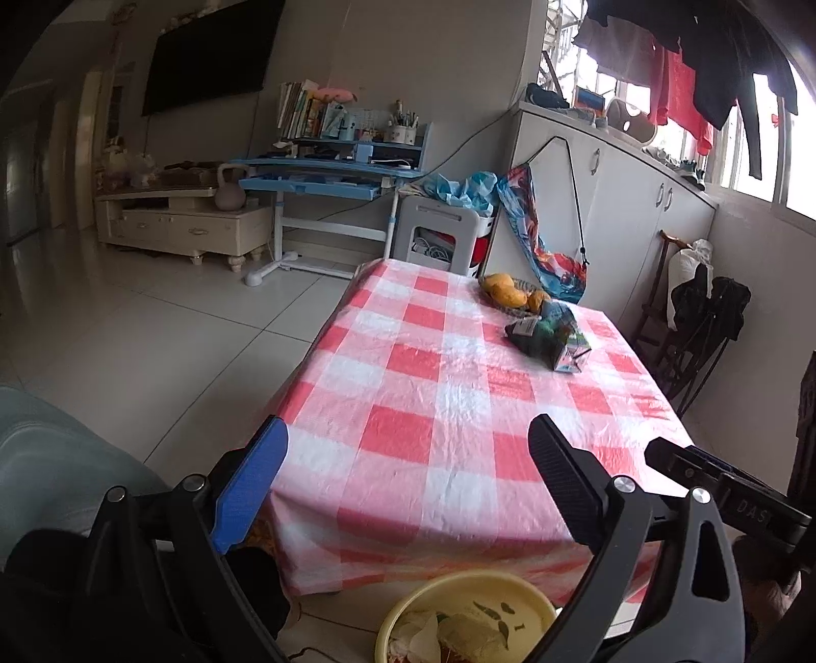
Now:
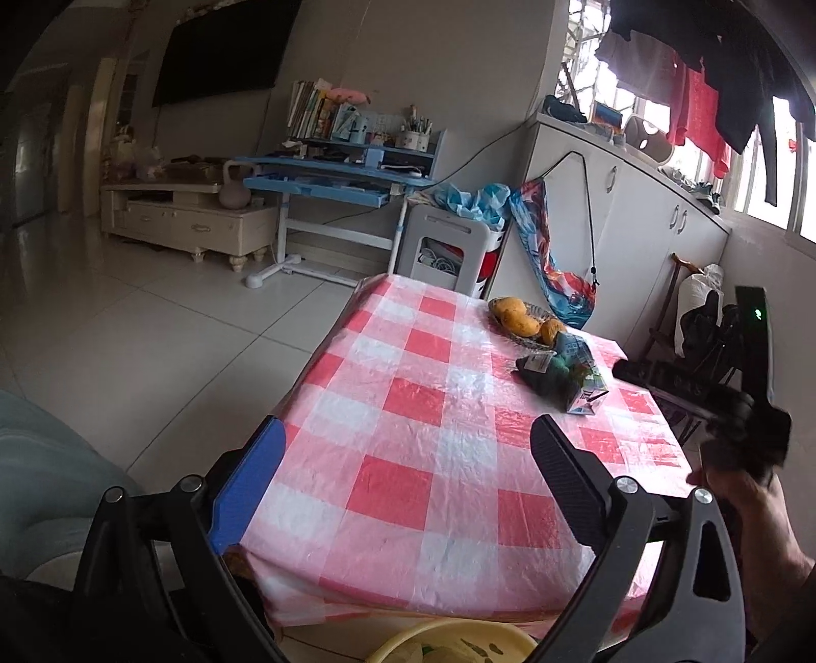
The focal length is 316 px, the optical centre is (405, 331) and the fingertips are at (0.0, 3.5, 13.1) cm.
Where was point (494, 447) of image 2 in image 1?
[488, 398]
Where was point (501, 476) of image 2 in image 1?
[495, 421]
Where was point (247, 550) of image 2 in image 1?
[271, 489]
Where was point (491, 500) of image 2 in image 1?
[487, 440]
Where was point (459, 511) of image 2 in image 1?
[459, 449]
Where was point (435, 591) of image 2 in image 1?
[441, 517]
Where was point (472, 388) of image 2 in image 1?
[465, 351]
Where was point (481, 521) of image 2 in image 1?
[479, 458]
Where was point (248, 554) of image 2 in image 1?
[272, 495]
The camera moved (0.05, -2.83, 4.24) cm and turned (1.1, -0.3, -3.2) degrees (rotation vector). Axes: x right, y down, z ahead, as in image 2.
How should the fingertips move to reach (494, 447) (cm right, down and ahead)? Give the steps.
Match in image 1: (488, 398)
Lens distortion: too large to triangulate
Depth ≈ 27.2 cm
Right of the camera ≈ 8.3 cm
Down from the camera ≈ 10.8 cm
Offset = (right, down, depth) - fingertips = (8.3, 10.8, 27.2) - (0.0, 3.5, 13.1) = (8.3, 7.3, 14.1) cm
Is that point where the fingertips would close? no
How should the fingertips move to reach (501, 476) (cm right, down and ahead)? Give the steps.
Match in image 1: (495, 421)
Lens distortion: too large to triangulate
Depth ≈ 24.4 cm
Right of the camera ≈ 8.3 cm
Down from the camera ≈ 12.5 cm
Offset = (right, down, depth) - fingertips = (8.3, 12.5, 24.4) - (0.0, 3.5, 13.1) = (8.3, 9.0, 11.3) cm
Is that point where the fingertips would close? no
